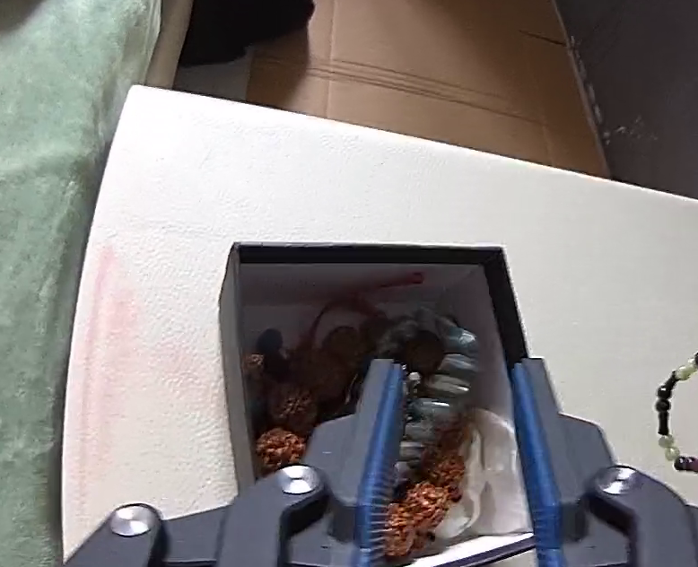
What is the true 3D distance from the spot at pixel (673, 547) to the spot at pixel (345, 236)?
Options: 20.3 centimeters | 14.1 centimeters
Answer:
20.3 centimeters
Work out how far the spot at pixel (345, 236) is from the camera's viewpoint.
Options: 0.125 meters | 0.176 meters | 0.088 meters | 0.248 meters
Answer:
0.248 meters
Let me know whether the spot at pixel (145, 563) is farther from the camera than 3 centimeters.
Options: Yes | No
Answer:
Yes
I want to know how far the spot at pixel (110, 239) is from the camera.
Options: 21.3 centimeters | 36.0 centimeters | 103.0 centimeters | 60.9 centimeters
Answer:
21.3 centimeters
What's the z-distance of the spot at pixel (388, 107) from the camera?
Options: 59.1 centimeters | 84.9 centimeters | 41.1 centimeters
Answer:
84.9 centimeters
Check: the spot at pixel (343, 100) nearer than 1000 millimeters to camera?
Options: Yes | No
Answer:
Yes
